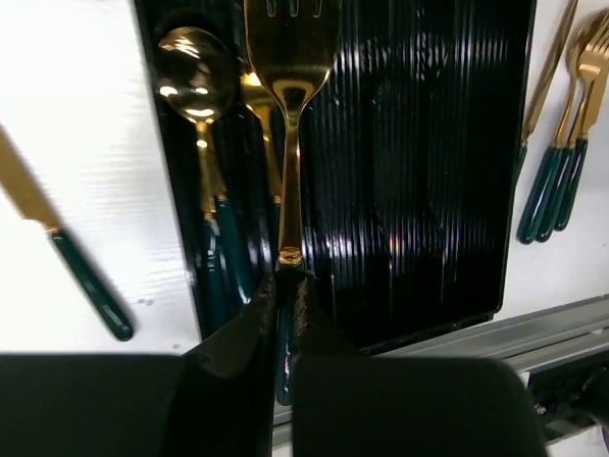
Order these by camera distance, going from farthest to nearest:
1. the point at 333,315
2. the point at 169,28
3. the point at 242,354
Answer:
the point at 333,315
the point at 169,28
the point at 242,354

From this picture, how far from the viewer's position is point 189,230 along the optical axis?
0.239 meters

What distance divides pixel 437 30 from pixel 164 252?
0.734 feet

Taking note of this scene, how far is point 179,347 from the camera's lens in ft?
0.909

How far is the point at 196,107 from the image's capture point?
21.6cm

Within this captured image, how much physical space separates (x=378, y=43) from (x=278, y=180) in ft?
0.344

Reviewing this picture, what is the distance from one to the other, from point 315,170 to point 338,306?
0.335 feet

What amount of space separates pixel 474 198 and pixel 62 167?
264 mm

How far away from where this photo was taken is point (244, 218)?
25.4 centimetres

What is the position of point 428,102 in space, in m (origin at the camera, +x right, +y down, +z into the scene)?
(0.085, -0.086, 0.274)

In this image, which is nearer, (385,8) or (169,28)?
(169,28)

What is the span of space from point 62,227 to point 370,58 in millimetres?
210

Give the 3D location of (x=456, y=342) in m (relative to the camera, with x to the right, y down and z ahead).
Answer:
(0.141, 0.106, 0.369)

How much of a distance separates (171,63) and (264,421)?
0.192 m

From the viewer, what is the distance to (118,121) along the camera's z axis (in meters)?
0.223

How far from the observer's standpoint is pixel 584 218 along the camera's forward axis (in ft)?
1.227

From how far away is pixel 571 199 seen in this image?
34.7cm

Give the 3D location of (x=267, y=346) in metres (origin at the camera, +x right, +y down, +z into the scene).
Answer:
(-0.008, 0.025, 0.085)

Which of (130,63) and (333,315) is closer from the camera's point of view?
(130,63)

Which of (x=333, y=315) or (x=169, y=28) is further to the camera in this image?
(x=333, y=315)

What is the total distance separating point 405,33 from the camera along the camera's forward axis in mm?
251

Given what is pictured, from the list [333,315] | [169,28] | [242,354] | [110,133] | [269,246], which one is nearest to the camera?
[242,354]

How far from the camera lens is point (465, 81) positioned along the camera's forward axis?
0.882 feet
